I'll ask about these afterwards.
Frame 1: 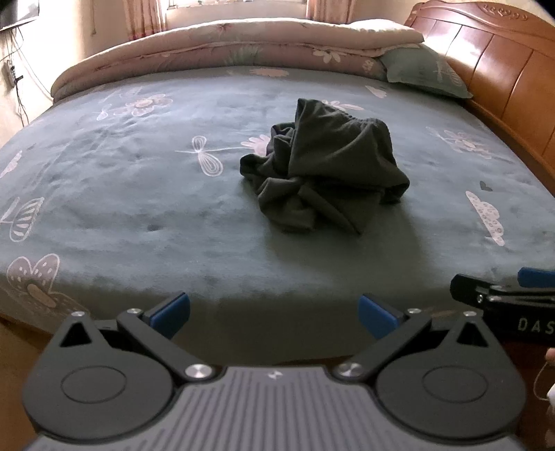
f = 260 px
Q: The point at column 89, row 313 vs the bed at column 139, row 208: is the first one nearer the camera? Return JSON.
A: {"value": true}
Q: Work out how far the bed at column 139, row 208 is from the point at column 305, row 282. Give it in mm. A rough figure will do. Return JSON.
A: {"value_mm": 238}
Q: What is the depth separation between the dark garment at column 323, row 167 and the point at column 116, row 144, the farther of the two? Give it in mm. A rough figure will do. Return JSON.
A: {"value_mm": 156}
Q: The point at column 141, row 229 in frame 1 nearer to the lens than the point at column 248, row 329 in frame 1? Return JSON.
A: {"value": false}
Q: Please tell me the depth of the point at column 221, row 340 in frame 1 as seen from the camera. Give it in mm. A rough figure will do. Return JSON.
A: {"value_mm": 236}
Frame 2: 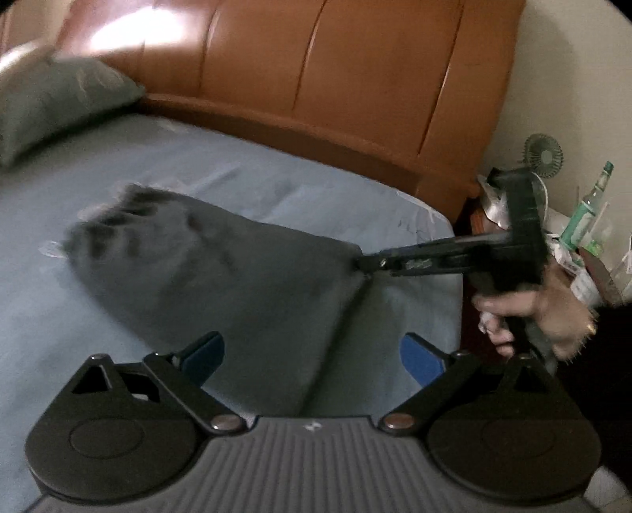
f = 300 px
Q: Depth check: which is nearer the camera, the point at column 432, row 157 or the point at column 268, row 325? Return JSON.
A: {"value": "point at column 268, row 325"}
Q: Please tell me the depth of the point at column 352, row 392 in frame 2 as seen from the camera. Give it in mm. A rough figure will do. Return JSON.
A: {"value_mm": 225}
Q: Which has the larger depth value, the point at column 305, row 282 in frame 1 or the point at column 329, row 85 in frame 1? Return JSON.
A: {"value": "point at column 329, row 85 in frame 1"}
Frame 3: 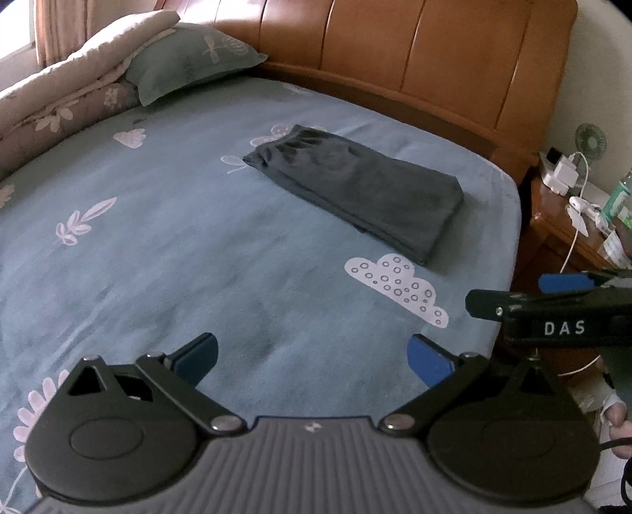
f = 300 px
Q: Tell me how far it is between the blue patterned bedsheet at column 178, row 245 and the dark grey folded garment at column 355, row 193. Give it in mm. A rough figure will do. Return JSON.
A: {"value_mm": 244}
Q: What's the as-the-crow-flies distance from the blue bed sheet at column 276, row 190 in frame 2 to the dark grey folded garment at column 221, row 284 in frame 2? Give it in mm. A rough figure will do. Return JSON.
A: {"value_mm": 225}
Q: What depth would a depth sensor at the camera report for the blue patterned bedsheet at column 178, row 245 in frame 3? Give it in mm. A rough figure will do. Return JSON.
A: {"value_mm": 328}
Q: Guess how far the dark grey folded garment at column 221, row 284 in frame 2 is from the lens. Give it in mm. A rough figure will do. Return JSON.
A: {"value_mm": 254}
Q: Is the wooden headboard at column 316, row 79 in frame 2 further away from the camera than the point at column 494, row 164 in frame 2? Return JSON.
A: {"value": false}
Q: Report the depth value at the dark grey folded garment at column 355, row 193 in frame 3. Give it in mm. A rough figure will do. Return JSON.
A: {"value_mm": 399}
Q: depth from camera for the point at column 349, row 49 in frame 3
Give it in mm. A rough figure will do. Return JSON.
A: {"value_mm": 644}
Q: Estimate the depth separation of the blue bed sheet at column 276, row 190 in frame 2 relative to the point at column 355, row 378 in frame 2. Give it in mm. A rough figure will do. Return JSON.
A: {"value_mm": 200}
